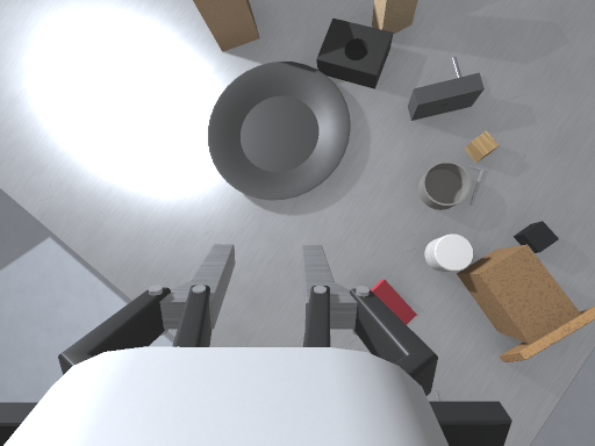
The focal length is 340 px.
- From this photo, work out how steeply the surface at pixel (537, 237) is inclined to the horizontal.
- 1°
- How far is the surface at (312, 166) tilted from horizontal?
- 22°
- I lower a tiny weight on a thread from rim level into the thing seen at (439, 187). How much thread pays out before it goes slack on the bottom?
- 2.4 cm
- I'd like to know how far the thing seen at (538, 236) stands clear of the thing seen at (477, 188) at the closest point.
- 5.6 cm
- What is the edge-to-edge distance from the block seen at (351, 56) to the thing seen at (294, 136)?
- 0.5 cm
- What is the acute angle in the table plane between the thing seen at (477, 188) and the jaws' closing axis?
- 70°
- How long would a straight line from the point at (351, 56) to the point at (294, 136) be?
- 12.7 cm
